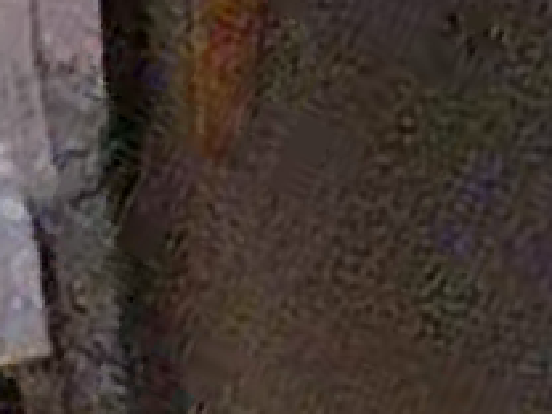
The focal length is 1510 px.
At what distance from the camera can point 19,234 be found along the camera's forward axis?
5.374 ft

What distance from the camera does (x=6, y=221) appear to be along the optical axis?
163.8cm

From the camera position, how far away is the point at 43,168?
1.69 metres

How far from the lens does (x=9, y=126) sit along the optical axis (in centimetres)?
168.0

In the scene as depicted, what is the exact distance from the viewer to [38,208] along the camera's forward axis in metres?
1.66

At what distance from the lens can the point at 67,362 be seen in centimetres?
166.6
